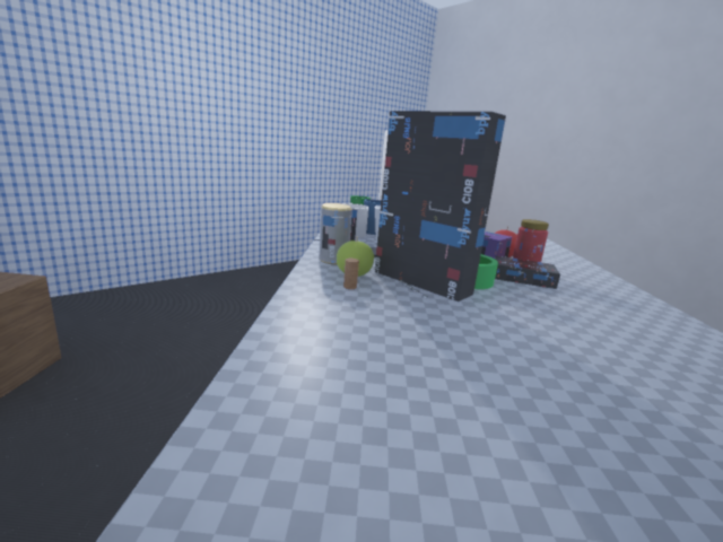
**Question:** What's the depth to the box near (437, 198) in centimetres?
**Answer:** 66

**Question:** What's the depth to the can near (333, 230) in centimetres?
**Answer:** 79

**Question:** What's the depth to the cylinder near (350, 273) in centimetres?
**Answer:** 67

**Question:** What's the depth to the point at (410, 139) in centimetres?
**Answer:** 68

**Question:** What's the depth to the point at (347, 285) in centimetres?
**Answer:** 68

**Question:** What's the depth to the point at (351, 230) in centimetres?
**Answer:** 101

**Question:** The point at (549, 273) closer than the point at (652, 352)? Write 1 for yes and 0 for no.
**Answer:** 0

